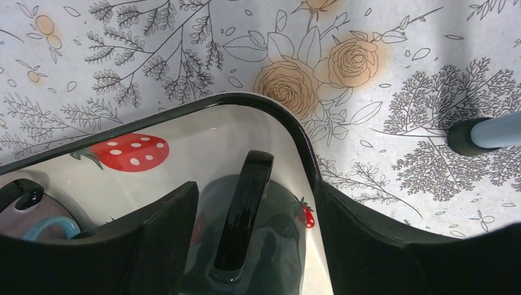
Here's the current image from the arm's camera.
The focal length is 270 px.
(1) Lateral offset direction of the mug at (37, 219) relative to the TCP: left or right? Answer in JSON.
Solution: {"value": "left"}
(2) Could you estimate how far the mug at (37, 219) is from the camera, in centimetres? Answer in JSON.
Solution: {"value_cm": 22.0}
